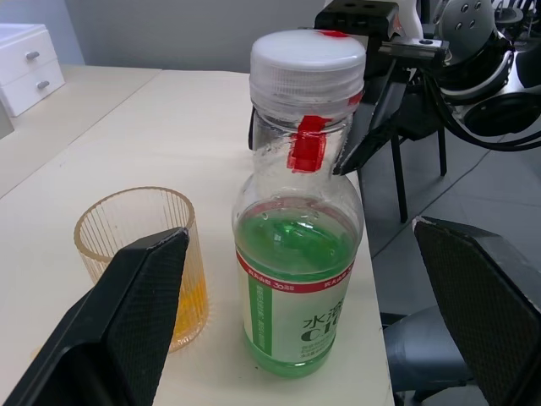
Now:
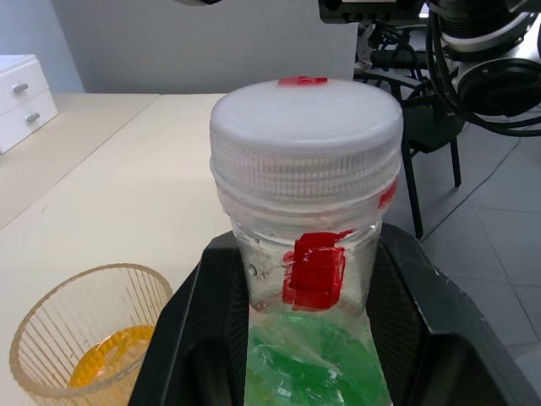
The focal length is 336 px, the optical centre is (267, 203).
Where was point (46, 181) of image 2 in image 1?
[60, 141]
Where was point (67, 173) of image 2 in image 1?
[79, 135]
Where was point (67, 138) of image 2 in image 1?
[75, 105]
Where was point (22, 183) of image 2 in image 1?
[37, 142]
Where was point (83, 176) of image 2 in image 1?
[94, 138]
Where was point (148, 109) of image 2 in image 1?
[151, 82]
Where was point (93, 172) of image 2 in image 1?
[103, 135]
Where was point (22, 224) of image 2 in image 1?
[42, 176]
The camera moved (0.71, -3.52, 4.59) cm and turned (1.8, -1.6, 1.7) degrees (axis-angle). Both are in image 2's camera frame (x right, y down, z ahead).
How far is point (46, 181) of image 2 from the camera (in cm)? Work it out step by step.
Same point in image 1: (60, 141)
Lens distortion: small
With the camera's turn undone = (60, 141) rotated by (-1.8, 1.6, -1.7) degrees = (72, 159)
Disparity in x = 72 − 46 = 26 px
Pixels from centre = 72 − 267 = -195 px
Depth = (focal length × move right − pixels from centre × move ahead) / disparity = (336 × 0.71 − (-195) × 4.59) / 26 = (238.56 − (-895.05)) / 26 = 1133.61 / 26 = 43.6 cm
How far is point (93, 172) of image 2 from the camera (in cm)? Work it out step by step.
Same point in image 1: (103, 135)
Lens distortion: small
With the camera's turn undone = (103, 135) rotated by (-1.8, 1.6, -1.7) degrees = (114, 151)
Disparity in x = 114 − 93 = 21 px
Pixels from centre = 114 − 267 = -153 px
Depth = (focal length × move right − pixels from centre × move ahead) / disparity = (336 × 0.71 − (-153) × 4.59) / 21 = (238.56 − (-702.27)) / 21 = 940.83 / 21 = 44.8 cm
